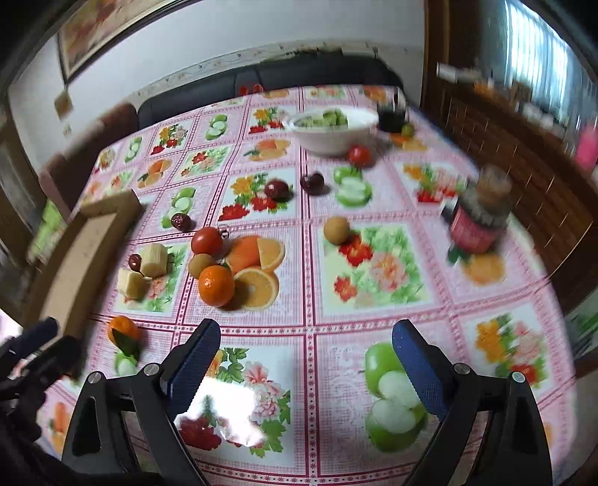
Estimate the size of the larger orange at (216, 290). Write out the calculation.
Actual size ≈ 3.6 cm
Edges: (215, 264), (217, 307)
Apparent size = √((217 − 215)² + (307 − 264)²) = 43 px
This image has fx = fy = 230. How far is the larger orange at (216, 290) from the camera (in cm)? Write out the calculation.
Depth = focal length × actual size / apparent size = 230 × 3.6 / 43 = 19.3 cm
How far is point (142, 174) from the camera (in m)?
0.378
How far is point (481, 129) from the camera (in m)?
0.660
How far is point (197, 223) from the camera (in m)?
0.270
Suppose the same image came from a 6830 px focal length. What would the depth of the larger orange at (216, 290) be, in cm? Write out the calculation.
Depth = focal length × actual size / apparent size = 6830 × 3.6 / 43 = 571.8 cm
